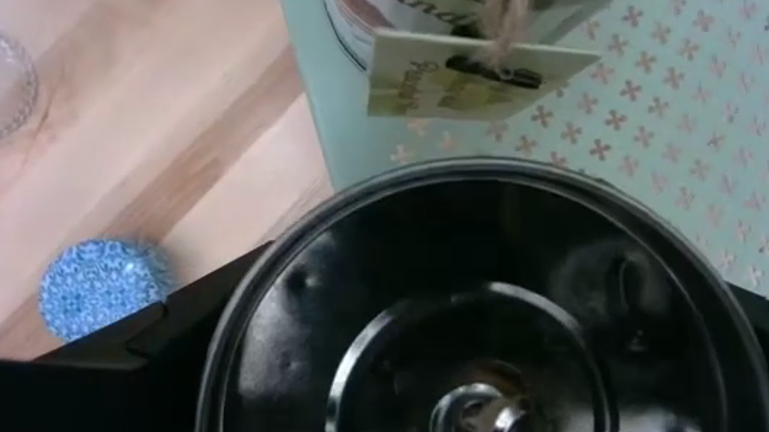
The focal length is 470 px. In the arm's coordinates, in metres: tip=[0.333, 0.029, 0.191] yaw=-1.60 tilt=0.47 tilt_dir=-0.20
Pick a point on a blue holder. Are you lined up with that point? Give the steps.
Blue holder: at (103, 287)
Going straight down, the gripper lands at: (450, 266)
Gap right in the picture ≈ -0.161 m
Gap up in the picture ≈ -0.020 m
Picture right, in the arm's axes = (cos(yaw), sin(yaw)) = (cos(-1.60), sin(-1.60)) = (-0.029, -1.000)
Picture up, in the arm's axes = (-sin(yaw), cos(yaw)) = (1.000, -0.029)
Move = gap right * picture right + gap up * picture up = -0.161 * (-0.029, -1.000) + (-0.020) * (1.000, -0.029) = (-0.015, 0.162) m
Goal = tip + move = (0.333, 0.029) + (-0.015, 0.162) = (0.318, 0.191) m
Length of the move = sqrt((-0.015)^2 + 0.162^2) = 0.163 m
Lined up (within 0.02 m)? 0.163 >= 0.02, so no
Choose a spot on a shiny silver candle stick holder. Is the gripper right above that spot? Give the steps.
Shiny silver candle stick holder: at (484, 341)
Going straight down, the gripper lands at: (450, 266)
Gap right in the picture ≈ 0.001 m
Gap up in the picture ≈ -0.011 m
Picture right, in the arm's axes = (cos(yaw), sin(yaw)) = (cos(-1.60), sin(-1.60)) = (-0.029, -1.000)
Picture up, in the arm's axes = (-sin(yaw), cos(yaw)) = (1.000, -0.029)
Move = gap right * picture right + gap up * picture up = 0.001 * (-0.029, -1.000) + (-0.011) * (1.000, -0.029) = (-0.011, -0.001) m
Goal = tip + move = (0.333, 0.029) + (-0.011, -0.001) = (0.322, 0.028) m
Length of the move = sqrt((-0.011)^2 + (-0.001)^2) = 0.011 m
Lined up (within 0.02 m)? 0.011 < 0.02, so yes
